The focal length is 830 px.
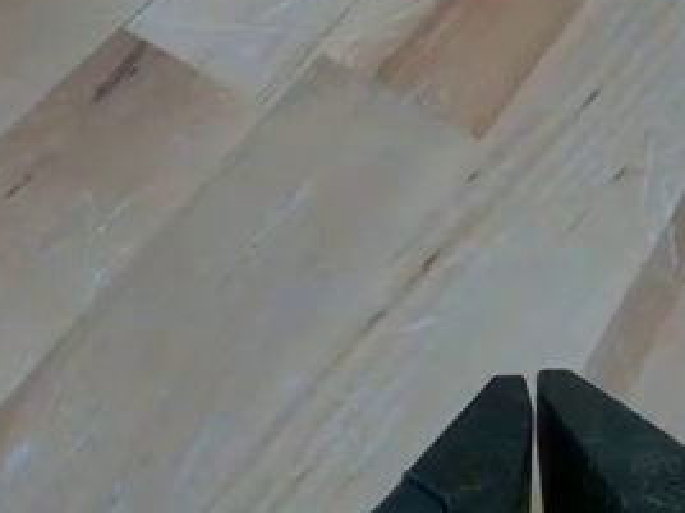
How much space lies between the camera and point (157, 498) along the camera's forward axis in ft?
0.493

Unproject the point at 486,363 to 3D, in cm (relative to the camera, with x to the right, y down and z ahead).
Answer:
(2.8, 2.1, 15.9)

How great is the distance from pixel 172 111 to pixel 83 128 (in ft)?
0.063

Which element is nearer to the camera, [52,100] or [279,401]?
[279,401]

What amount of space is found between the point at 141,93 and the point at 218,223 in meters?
0.039

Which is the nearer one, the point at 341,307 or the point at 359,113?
the point at 341,307

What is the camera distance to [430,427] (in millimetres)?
154

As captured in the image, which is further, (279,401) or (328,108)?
(328,108)

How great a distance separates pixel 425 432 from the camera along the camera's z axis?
153 millimetres

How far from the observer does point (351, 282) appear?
6.62 inches

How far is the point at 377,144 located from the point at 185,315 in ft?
0.181

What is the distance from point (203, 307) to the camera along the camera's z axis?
0.167 metres

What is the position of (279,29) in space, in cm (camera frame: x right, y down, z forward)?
(-1.4, -5.4, 19.9)

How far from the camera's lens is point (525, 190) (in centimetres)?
17.6

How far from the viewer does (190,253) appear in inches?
6.79

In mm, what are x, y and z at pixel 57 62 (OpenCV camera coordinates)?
(-64, -44, 196)

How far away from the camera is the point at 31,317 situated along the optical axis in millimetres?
167

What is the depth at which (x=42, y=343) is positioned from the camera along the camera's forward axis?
16.5cm

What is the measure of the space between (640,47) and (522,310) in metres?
0.077

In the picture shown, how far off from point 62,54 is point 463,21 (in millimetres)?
93
